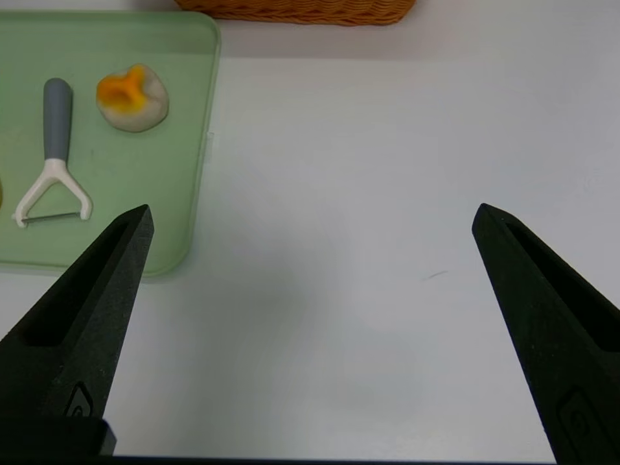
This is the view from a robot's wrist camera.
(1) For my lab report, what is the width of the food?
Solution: 0.059 m
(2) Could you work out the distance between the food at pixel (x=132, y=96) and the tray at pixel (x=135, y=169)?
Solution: 0.063 m
